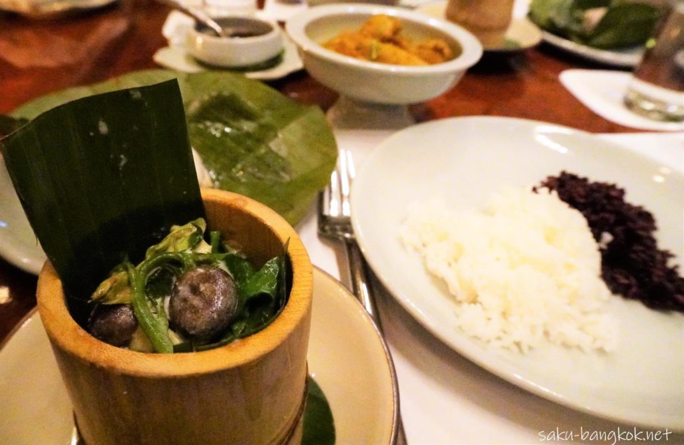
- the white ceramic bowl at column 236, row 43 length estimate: 3.3 in.
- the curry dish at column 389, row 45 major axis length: 4.2 in.
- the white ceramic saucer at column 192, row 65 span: 5.3 in.
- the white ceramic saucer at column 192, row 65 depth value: 22.1 in.
